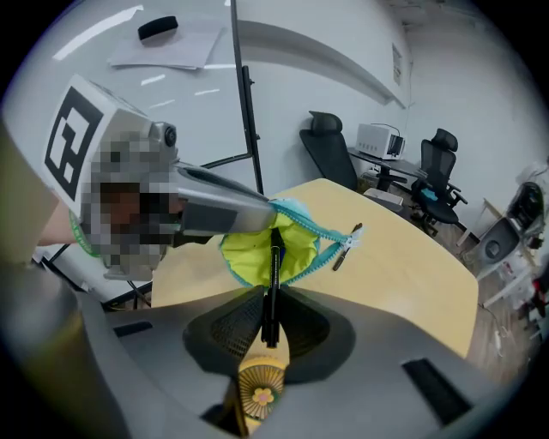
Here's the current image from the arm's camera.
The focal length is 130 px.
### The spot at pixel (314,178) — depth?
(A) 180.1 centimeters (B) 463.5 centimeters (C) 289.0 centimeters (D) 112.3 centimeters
(D) 112.3 centimeters

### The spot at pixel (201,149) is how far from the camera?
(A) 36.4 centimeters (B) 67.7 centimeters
(A) 36.4 centimeters

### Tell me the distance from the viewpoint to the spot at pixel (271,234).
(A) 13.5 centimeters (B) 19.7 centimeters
(A) 13.5 centimeters

